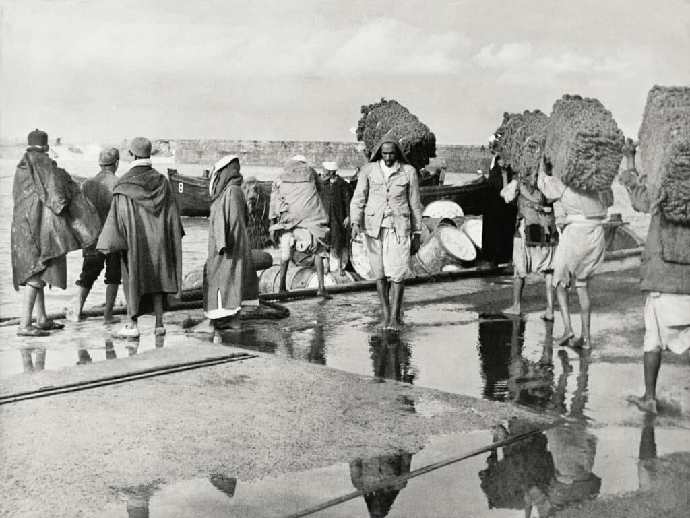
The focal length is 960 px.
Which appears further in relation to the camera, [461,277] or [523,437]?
[461,277]

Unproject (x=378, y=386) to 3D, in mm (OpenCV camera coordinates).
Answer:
(256, 979, 7344)

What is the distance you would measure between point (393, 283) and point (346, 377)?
97.7 inches

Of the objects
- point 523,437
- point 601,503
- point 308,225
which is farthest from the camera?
point 308,225

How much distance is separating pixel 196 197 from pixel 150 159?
988 inches

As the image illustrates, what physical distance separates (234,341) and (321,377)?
1.82 m

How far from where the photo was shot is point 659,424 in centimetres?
623

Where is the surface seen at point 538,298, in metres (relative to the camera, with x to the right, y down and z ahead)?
(2.46, 0.51, 12.17)

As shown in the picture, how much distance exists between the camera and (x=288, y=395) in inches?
273

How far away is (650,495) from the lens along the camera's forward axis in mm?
4871

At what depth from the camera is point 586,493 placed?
16.1 feet

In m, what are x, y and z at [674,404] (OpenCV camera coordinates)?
(2.36, 1.04, 6.84)

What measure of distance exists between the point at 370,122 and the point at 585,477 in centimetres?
1041

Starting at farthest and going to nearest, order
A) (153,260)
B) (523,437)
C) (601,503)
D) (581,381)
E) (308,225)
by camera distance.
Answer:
1. (308,225)
2. (153,260)
3. (581,381)
4. (523,437)
5. (601,503)

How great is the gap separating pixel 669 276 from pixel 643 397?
1027mm

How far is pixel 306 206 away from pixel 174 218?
3662 millimetres

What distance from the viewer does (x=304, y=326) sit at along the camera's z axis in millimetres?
10086

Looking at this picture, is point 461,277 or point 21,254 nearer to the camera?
point 21,254

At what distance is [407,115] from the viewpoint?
14836 millimetres

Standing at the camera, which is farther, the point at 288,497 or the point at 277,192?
the point at 277,192

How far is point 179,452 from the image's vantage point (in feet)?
18.1

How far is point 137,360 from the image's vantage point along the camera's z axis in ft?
26.2

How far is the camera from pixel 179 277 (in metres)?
9.41
